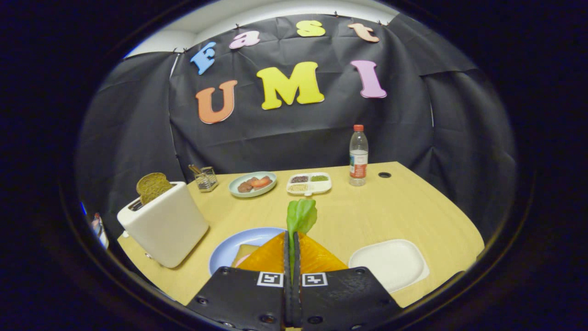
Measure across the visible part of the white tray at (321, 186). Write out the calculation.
Physical span ≈ 16.8 cm
Opposite edges: (286, 186), (331, 182)
Span in pixels = sqrt((331 - 286)^2 + (186 - 182)^2) = 45 px
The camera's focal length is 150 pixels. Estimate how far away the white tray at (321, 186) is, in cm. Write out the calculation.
Distance = focal length * physical span / span in pixels = 150 * 16.8 / 45 = 56.0 cm
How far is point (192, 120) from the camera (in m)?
0.786
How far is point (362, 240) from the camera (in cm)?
26.1
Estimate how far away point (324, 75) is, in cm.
67.7
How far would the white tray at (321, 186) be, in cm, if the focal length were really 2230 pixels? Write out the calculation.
Distance = focal length * physical span / span in pixels = 2230 * 16.8 / 45 = 832.5 cm
